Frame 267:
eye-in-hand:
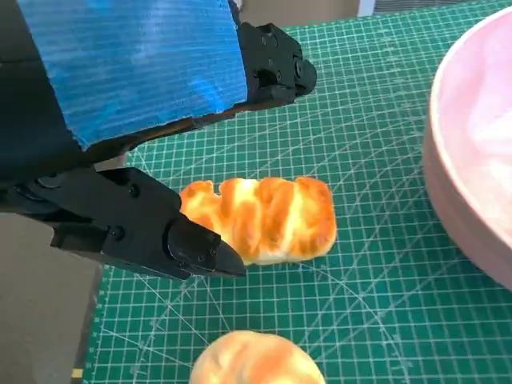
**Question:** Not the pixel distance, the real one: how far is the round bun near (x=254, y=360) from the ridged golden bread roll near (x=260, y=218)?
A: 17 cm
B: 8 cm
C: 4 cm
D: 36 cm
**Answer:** B

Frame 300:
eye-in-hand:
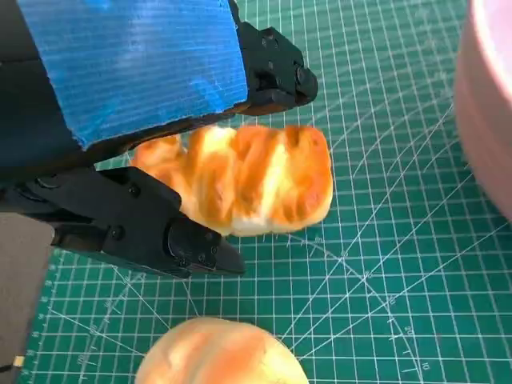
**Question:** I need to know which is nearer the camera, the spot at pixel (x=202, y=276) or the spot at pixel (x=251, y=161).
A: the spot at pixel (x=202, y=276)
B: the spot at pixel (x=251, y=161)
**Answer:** B

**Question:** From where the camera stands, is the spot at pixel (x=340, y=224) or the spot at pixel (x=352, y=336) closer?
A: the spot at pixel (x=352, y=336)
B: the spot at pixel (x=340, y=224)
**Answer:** A

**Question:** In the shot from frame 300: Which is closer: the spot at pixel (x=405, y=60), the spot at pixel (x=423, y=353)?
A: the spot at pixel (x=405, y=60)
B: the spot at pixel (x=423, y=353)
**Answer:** B

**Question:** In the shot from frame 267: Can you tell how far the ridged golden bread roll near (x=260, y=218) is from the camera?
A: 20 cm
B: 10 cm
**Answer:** A

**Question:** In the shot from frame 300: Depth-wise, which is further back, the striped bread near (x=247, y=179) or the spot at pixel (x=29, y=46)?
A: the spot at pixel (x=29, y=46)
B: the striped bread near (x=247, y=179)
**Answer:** B

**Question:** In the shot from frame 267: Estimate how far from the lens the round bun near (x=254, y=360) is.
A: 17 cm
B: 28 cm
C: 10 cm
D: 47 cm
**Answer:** A

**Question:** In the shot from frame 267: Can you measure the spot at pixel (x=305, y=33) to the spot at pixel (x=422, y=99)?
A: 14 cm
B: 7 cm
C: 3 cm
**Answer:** A

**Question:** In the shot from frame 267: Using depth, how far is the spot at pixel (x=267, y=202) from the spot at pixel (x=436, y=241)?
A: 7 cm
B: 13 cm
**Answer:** B

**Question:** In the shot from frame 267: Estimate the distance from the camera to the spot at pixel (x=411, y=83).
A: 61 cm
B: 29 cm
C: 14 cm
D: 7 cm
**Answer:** B

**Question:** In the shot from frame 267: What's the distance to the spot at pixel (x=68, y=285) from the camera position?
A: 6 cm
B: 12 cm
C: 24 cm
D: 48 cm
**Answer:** C

